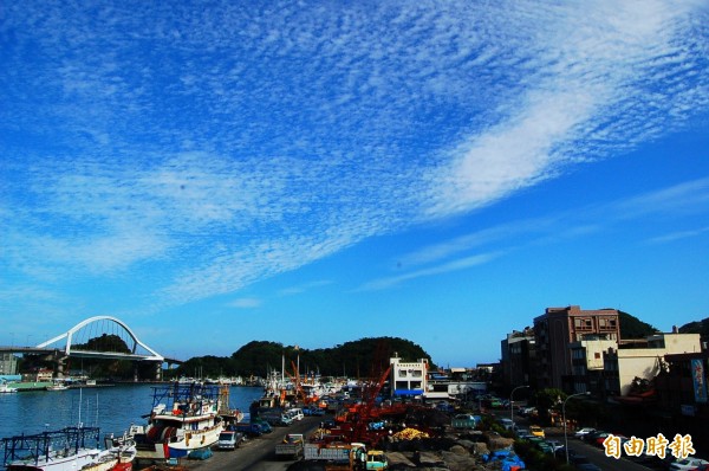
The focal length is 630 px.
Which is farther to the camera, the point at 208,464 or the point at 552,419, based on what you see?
the point at 552,419

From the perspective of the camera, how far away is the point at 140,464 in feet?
169

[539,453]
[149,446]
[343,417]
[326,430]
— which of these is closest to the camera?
[539,453]

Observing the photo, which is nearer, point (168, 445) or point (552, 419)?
point (168, 445)

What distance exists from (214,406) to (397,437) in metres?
25.3

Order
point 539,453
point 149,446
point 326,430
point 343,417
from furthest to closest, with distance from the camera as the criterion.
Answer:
point 343,417, point 326,430, point 149,446, point 539,453

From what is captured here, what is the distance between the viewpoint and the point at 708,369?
191 feet

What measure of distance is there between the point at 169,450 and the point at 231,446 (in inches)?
228

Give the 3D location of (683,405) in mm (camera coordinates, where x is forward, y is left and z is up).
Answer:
(62156, -32545, -16769)

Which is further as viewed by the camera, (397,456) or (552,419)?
(552,419)

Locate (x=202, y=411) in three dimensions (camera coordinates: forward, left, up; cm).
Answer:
(6619, 1599, -1848)

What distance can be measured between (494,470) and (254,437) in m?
33.9

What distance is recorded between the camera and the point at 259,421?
2995 inches

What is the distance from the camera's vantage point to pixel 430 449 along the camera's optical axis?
4966 cm

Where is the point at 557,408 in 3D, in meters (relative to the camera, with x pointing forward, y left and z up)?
(72.50, -23.38, -19.97)

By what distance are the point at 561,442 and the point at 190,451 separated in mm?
33460

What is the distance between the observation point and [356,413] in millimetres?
75688

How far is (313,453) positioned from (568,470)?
17868 mm

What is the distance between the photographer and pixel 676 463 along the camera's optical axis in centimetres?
4228

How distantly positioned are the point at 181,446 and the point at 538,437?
3213 centimetres

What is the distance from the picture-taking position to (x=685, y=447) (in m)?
34.5

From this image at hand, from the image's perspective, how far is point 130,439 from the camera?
55.2m

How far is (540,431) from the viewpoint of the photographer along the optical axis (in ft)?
204
